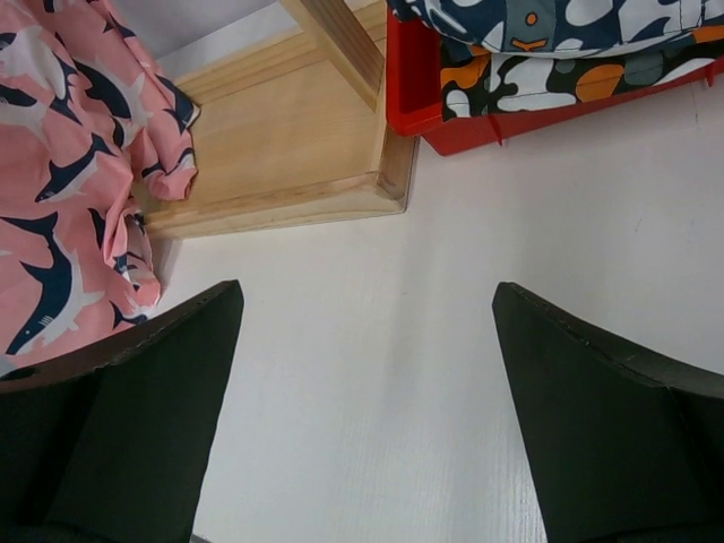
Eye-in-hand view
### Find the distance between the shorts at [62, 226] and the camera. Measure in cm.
52.9 centimeters from the camera.

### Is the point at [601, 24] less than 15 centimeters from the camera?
no

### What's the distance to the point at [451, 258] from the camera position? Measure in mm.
The point at [451, 258] sits about 366 millimeters away.

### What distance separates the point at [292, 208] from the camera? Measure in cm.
That's 43.6 centimeters.

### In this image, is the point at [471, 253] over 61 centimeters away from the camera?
no

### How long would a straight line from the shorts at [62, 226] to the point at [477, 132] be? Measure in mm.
That's roughly 492 millimeters.

